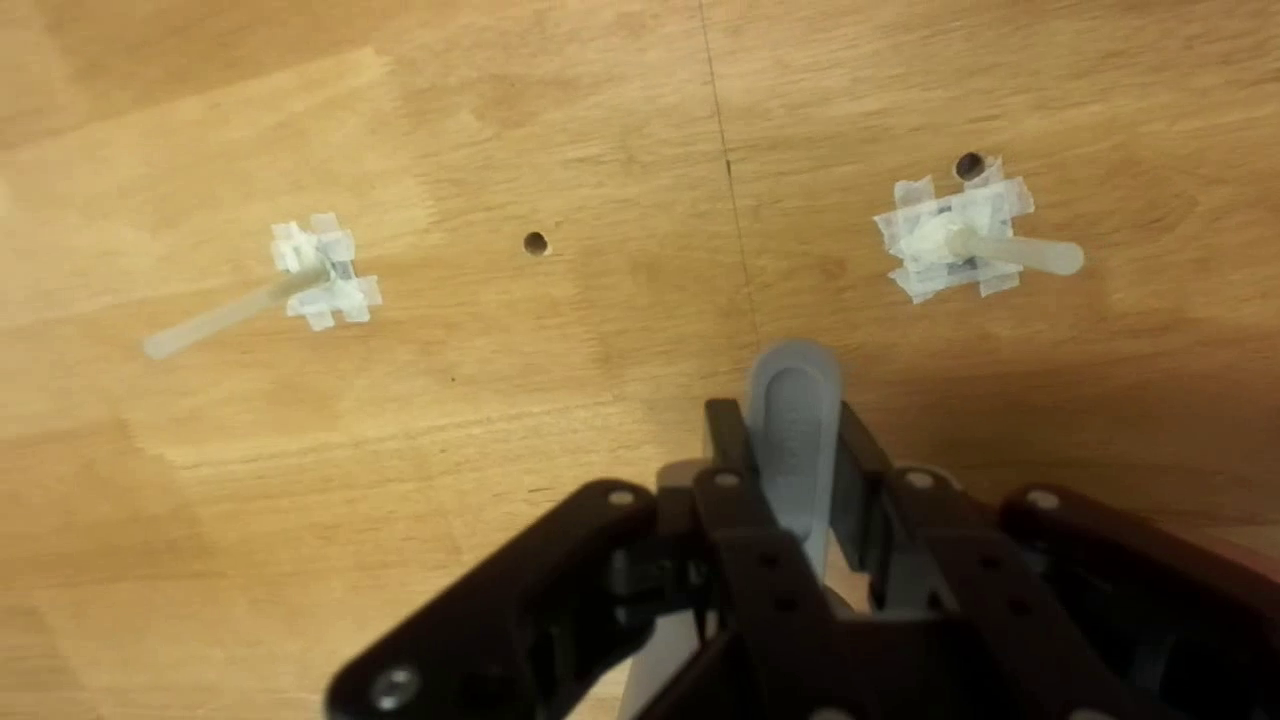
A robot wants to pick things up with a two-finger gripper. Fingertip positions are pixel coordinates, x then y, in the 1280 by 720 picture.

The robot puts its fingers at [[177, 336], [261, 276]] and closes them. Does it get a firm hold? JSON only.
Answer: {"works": true}

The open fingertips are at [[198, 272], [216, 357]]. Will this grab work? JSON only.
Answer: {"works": true}

